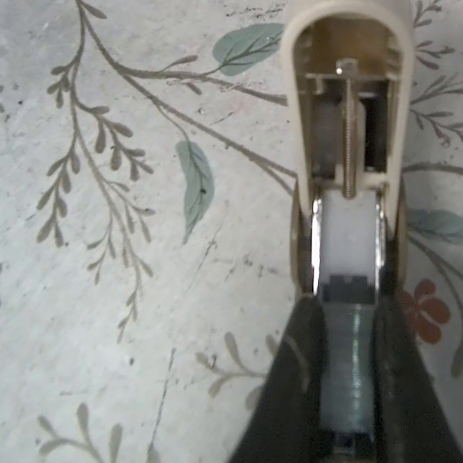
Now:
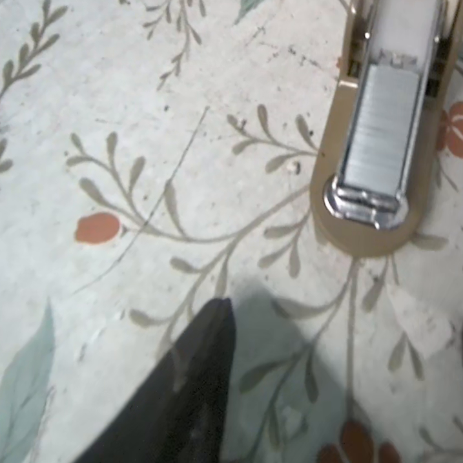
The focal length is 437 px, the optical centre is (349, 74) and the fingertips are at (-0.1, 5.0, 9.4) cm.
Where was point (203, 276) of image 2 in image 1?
out of view
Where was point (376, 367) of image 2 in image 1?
out of view
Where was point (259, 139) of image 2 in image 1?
[233, 373]
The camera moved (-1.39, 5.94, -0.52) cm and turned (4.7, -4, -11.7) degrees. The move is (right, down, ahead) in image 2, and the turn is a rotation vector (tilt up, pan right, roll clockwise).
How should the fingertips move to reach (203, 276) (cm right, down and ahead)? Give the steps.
Same point in image 1: out of view, so can't triangulate
Depth: about 10.3 cm
Right of the camera: about -3.5 cm
Down from the camera: about 4.5 cm
From the fingertips = (right, down, depth) - fingertips = (-3.5, 4.5, 10.3) - (-0.1, 5.0, 9.4) = (-3.4, -0.5, 0.9) cm
Between the fingers? maybe
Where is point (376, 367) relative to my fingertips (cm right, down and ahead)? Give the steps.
Same point in image 1: out of view, so can't triangulate
Depth: about 9.6 cm
Right of the camera: about 0.6 cm
Down from the camera: about 6.0 cm
From the fingertips = (right, down, depth) - fingertips = (0.6, 6.0, 9.6) - (-0.1, 5.0, 9.4) = (0.7, 1.0, 0.2) cm
Between the fingers? yes
